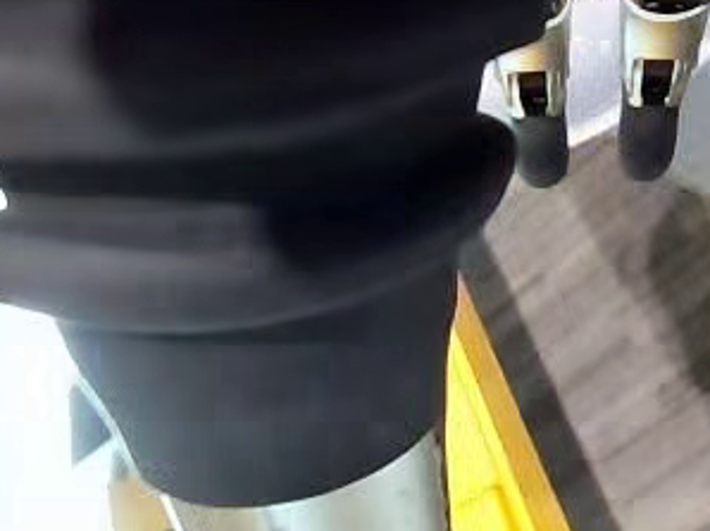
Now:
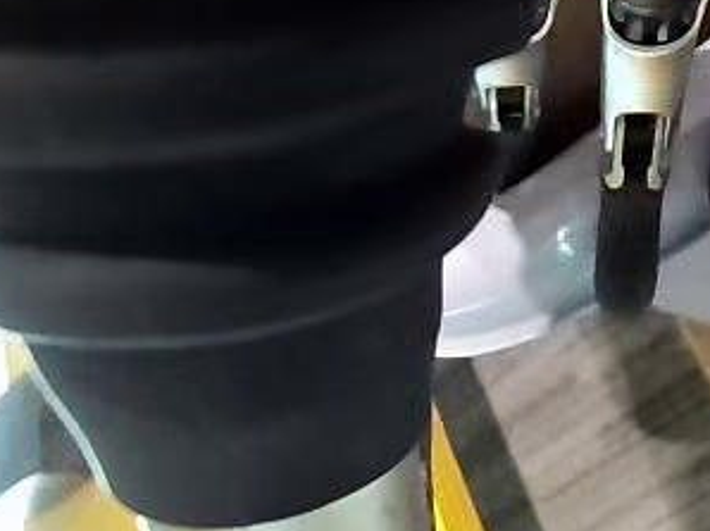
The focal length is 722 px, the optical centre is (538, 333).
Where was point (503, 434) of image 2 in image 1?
[560, 398]
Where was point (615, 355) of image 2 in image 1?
[670, 317]
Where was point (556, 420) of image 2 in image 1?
[611, 382]
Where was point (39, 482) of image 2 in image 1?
[123, 442]
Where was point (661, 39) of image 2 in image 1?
on the gripper
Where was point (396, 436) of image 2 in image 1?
on the gripper
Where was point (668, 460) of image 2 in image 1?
out of view
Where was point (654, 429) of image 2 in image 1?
out of view
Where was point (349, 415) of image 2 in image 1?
on the gripper
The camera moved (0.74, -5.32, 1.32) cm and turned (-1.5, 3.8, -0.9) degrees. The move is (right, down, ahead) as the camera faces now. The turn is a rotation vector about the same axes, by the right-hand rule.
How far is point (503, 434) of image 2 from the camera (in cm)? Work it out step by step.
Match in image 1: (560, 398)
Lens distortion: small
With the camera's turn undone = (560, 398) rotated by (1.5, -3.8, 0.9) degrees = (511, 379)
Parallax in y = 379 - 434 = -55 px
Pixels from centre = 379 - 333 = 46 px
Depth = (focal length · move down - pixels from centre · move ahead) / parallax = (722 · (-5.32) - 46 · 1.32) / (-55) = (-3841.04 - 60.72) / (-55) = -3901.76 / (-55) = 70.9 cm
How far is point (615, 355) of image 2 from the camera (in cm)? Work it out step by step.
Match in image 1: (670, 317)
Lens distortion: small
With the camera's turn undone = (670, 317) rotated by (1.5, -3.8, 0.9) degrees = (622, 300)
Parallax in y = 300 - 355 = -55 px
Pixels from centre = 300 - 333 = -33 px
Depth = (focal length · move down - pixels from centre · move ahead) / parallax = (722 · (-5.32) - (-33) · 1.32) / (-55) = (-3841.04 - (-43.56)) / (-55) = -3797.48 / (-55) = 69.0 cm
